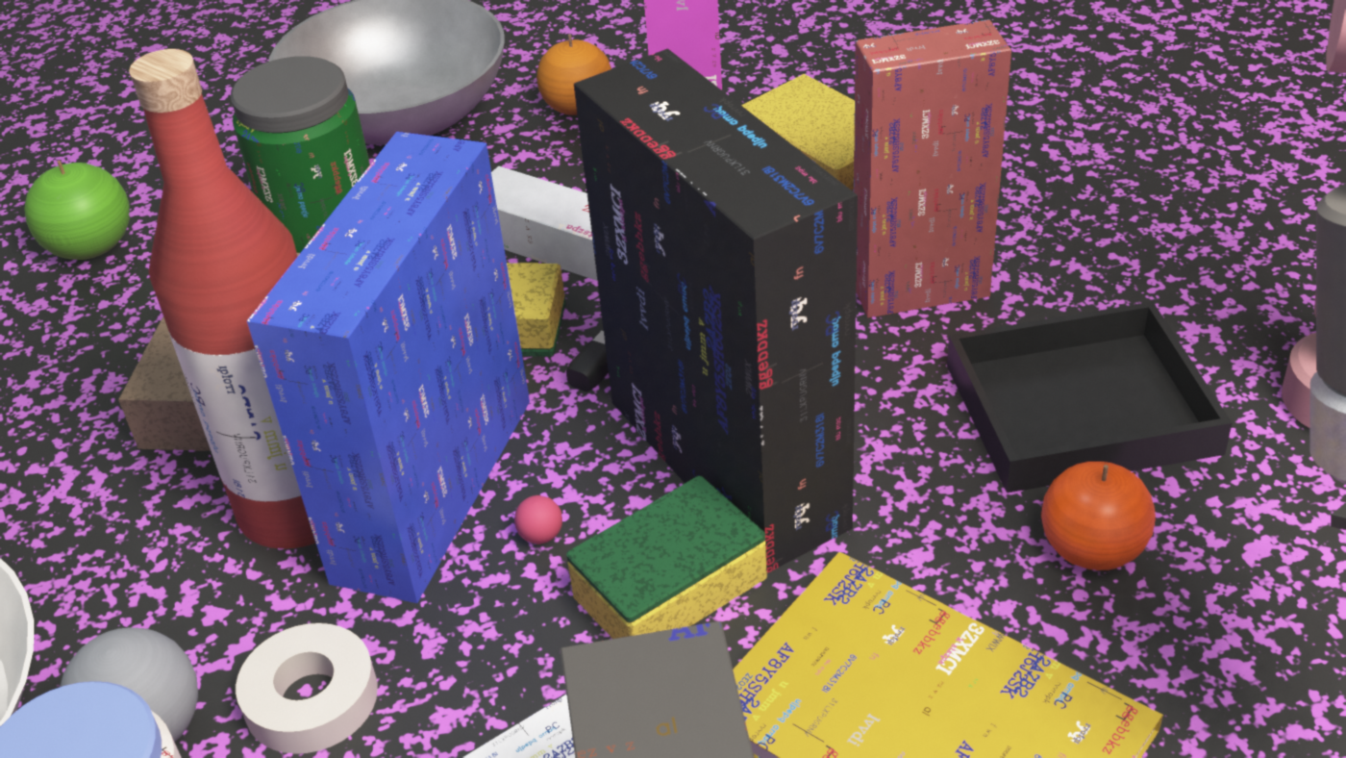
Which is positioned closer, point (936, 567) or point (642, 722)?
point (642, 722)

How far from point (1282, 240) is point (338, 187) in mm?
641

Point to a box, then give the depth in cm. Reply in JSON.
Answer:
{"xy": [928, 164], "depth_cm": 98.5}

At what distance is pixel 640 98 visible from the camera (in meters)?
0.839

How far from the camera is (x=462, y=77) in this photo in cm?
130.2

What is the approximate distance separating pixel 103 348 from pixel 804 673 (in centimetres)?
55.4

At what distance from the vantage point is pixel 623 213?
2.845 feet

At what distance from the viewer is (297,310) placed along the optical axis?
78.4 centimetres

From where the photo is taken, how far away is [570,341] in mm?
1060

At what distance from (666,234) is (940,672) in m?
0.267

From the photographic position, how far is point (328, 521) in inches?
34.28

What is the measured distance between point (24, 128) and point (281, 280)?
2.058 ft

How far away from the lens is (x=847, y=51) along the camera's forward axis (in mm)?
1317

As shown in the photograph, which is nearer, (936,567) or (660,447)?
(936,567)

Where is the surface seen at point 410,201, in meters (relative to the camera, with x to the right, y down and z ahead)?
(-0.140, -0.094, 0.848)

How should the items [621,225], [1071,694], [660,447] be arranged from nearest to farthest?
[1071,694], [621,225], [660,447]

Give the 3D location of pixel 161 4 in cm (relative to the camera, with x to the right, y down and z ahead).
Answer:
(-46.8, -34.3, 145.8)

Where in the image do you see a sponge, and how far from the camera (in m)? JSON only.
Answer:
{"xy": [668, 563], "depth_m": 0.857}

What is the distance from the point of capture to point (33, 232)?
3.727 feet
